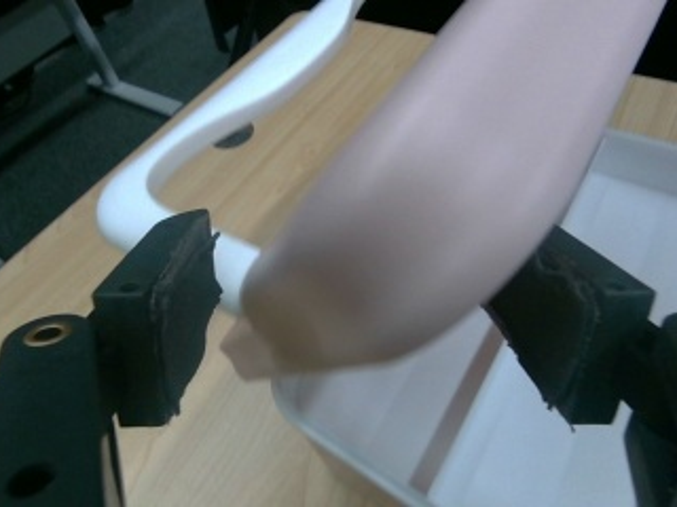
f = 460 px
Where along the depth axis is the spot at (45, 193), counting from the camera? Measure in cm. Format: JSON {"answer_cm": 148.1}
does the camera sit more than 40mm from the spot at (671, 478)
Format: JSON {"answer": true}
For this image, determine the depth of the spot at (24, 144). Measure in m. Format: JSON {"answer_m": 1.650}
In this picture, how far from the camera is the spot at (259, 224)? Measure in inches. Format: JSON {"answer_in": 16.3}
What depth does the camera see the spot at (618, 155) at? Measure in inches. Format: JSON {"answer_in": 9.9}
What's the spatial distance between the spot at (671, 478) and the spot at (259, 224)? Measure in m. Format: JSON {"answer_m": 0.374}
